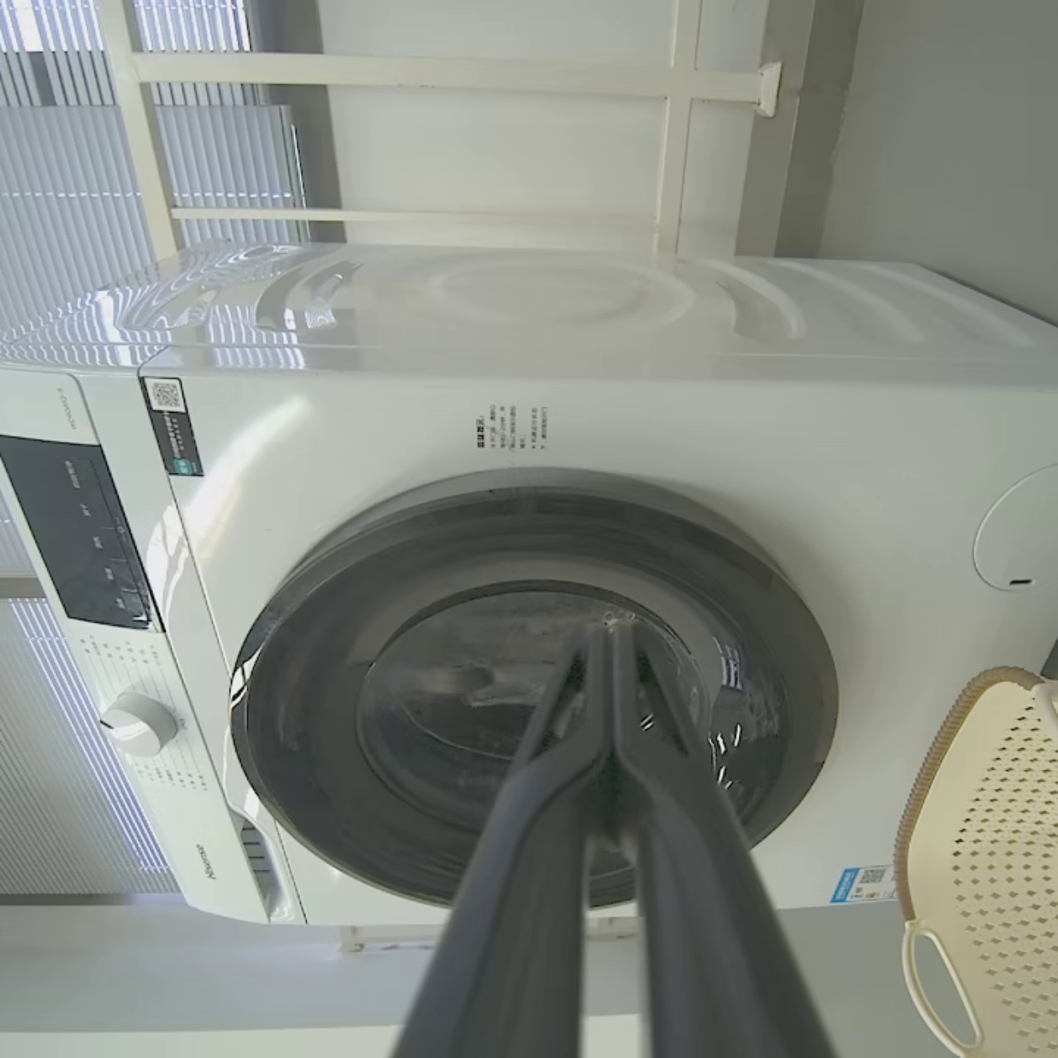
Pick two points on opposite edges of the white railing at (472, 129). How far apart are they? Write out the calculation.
Physical size ≈ 76.1 cm
Endpoints: (124, 129), (688, 129)
Apparent size = 688 - 124 = 564 px
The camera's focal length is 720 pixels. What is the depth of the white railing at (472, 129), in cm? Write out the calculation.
Depth = focal length × physical size / apparent size = 720 × 76.1 / 564 = 97.1 cm
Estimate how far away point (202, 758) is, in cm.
58.6
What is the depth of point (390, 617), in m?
0.487
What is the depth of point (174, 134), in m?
1.002
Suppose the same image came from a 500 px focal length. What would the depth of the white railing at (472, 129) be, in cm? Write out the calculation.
Depth = focal length × physical size / apparent size = 500 × 76.1 / 564 = 67.5 cm
